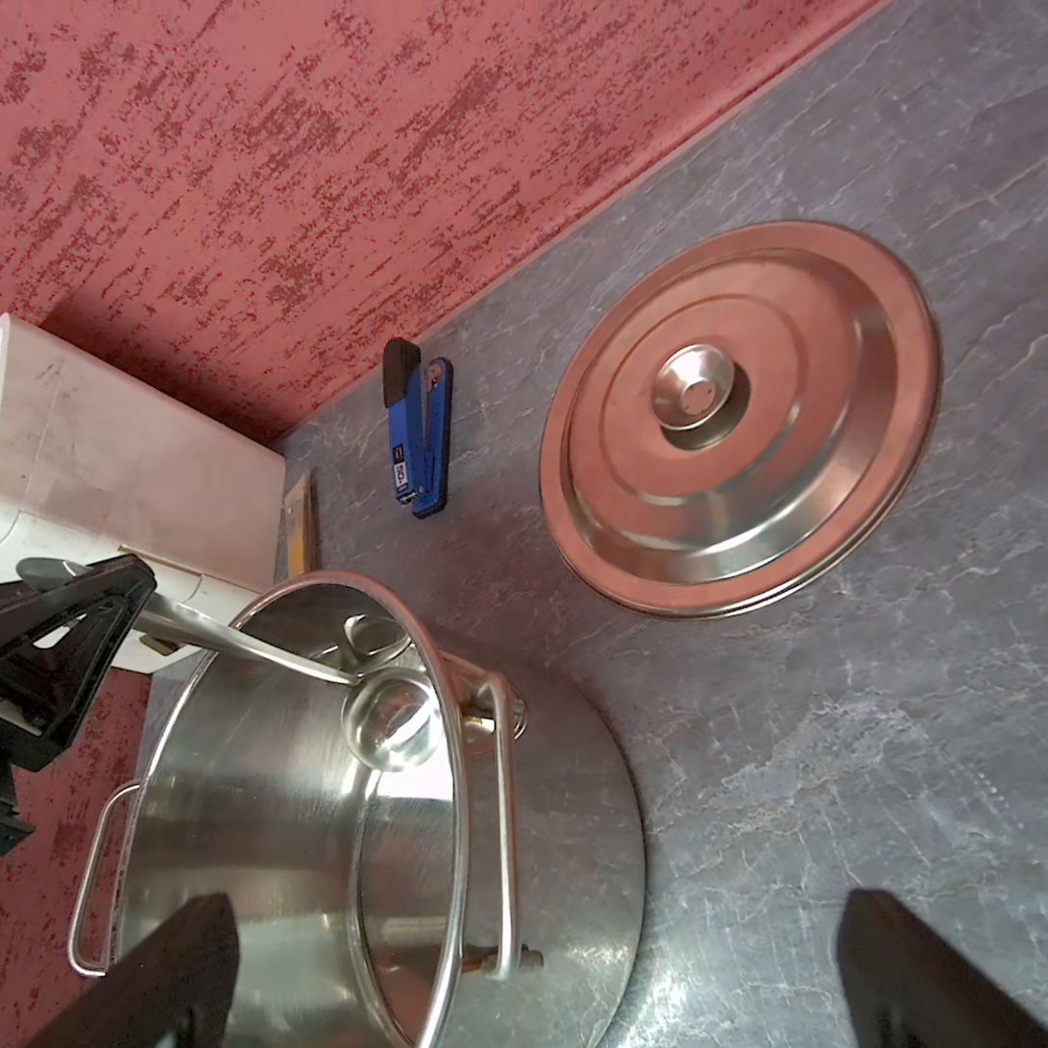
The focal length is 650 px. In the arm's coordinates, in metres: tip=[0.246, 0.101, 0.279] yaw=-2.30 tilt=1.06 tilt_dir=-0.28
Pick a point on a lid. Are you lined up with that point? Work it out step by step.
Lid: at (746, 394)
Spot straight below the gripper: (897, 908)
Offset right in the image ≈ -0.024 m
Offset up in the image ≈ 0.263 m
Image right, in the arm's axes = (cos(yaw), sin(yaw)) = (cos(-2.30), sin(-2.30)) = (-0.666, -0.746)
Image up, in the arm's axes = (-sin(yaw), cos(yaw)) = (0.746, -0.666)
Move = offset right · image right + offset up · image up = -0.024 · (-0.666, -0.746) + 0.263 · (0.746, -0.666) = (0.212, -0.157) m
Target = tip + move = (0.246, 0.101) + (0.212, -0.157) = (0.458, -0.056) m
Distance to move = √(0.212² + (-0.157)²) = 0.264 m
Lined up (within 0.02 m)? 0.264 ≥ 0.02, so no
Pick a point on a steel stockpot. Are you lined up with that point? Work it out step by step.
Steel stockpot: at (407, 818)
Spot straight below the gripper: (897, 908)
Offset right in the image ≈ -0.309 m
Offset up in the image ≈ 0.047 m
Image right, in the arm's axes = (cos(yaw), sin(yaw)) = (cos(-2.30), sin(-2.30)) = (-0.666, -0.746)
Image up, in the arm's axes = (-sin(yaw), cos(yaw)) = (0.746, -0.666)
Move = offset right · image right + offset up · image up = -0.309 · (-0.666, -0.746) + 0.047 · (0.746, -0.666) = (0.241, 0.199) m
Target = tip + move = (0.246, 0.101) + (0.241, 0.199) = (0.487, 0.300) m
Distance to move = √(0.241² + 0.199²) = 0.313 m
Lined up (within 0.02 m)? 0.313 ≥ 0.02, so no
